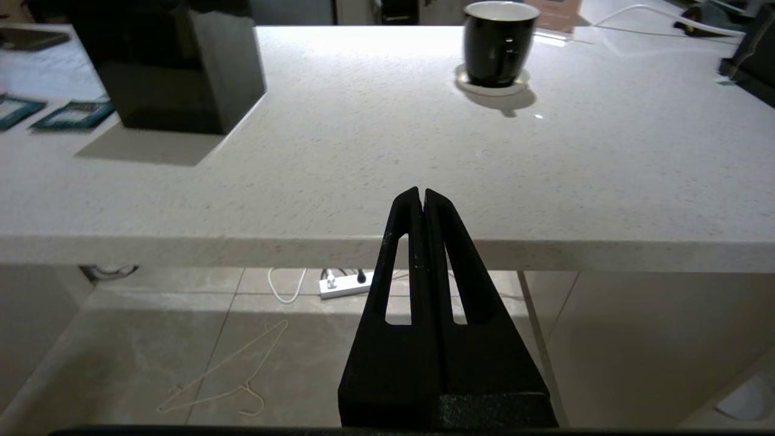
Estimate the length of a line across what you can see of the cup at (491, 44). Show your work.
Actual size ≈ 8.4 cm
Edge pixels: (464, 44), (530, 44)
Size in pixels = 530 - 464 = 66 px
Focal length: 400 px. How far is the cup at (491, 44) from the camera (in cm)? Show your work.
Depth = focal length * actual size / size in pixels = 400 * 8.4 / 66 = 50.9 cm
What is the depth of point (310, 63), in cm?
63.2
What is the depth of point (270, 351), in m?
1.199
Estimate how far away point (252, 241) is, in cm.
33.8
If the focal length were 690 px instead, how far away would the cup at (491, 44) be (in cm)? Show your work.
Depth = focal length * actual size / size in pixels = 690 * 8.4 / 66 = 87.8 cm
